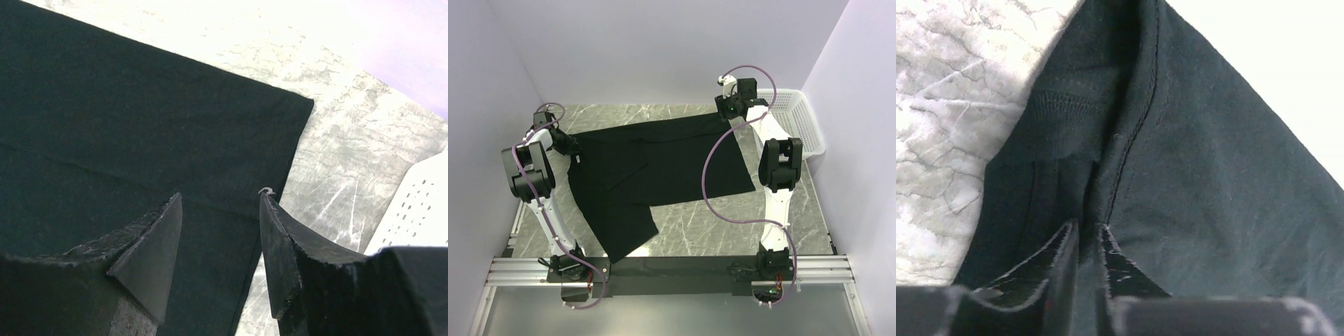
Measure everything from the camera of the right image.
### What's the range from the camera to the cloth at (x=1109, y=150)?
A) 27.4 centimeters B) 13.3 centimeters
B)

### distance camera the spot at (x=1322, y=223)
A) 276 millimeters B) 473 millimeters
A)

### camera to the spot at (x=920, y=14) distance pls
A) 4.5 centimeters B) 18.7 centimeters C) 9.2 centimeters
C)

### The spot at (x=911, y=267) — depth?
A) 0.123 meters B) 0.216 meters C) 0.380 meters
A)

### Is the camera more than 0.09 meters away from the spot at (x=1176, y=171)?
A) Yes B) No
A)

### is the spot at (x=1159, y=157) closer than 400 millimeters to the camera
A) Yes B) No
A)

